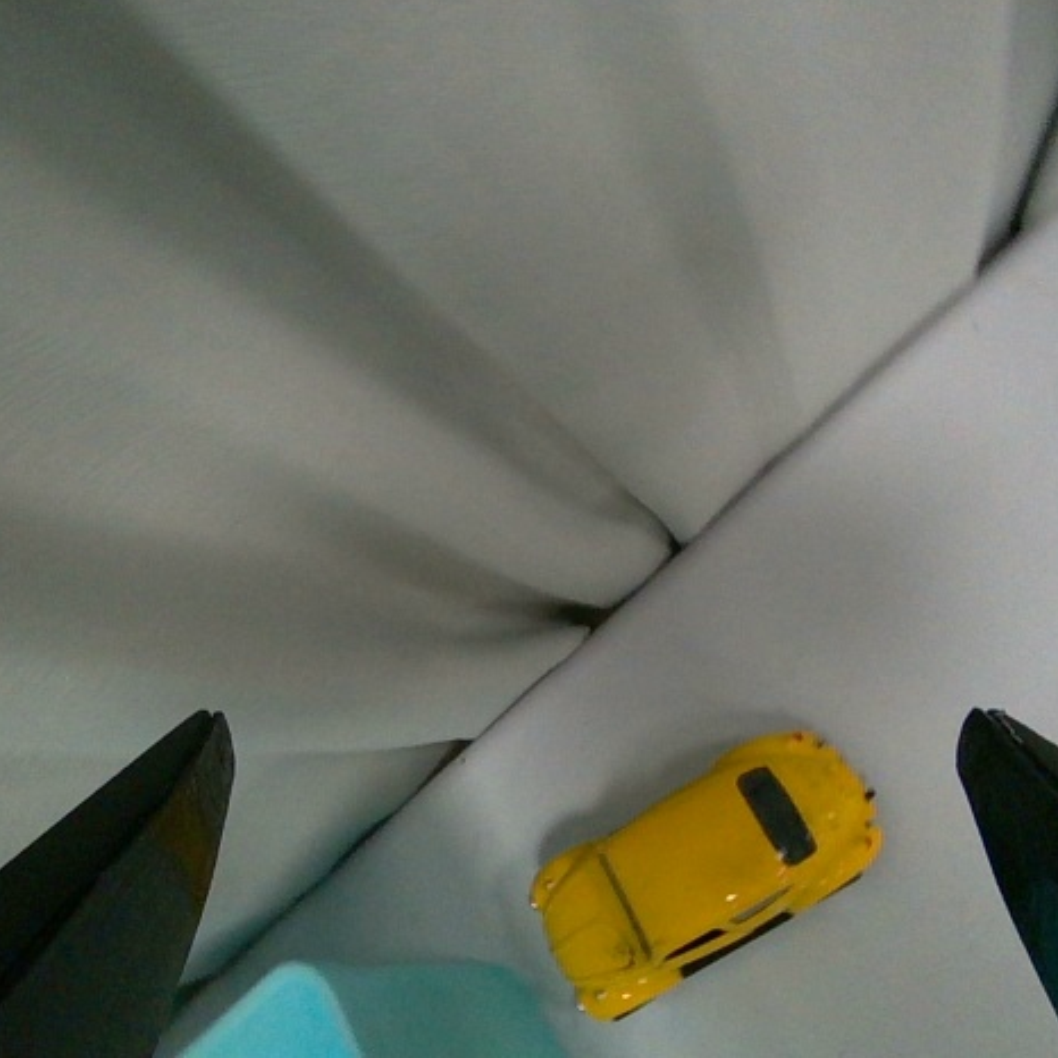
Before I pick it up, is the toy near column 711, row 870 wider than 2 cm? yep
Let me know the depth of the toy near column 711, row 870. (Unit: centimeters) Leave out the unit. 23.8
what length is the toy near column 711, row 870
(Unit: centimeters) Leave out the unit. 10.3
